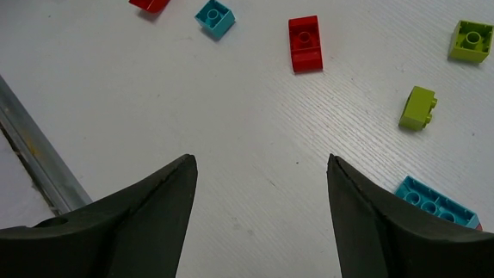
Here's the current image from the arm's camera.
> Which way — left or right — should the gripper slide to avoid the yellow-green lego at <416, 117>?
left
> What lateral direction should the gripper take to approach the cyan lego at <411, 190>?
right
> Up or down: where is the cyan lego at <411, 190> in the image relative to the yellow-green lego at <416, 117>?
down
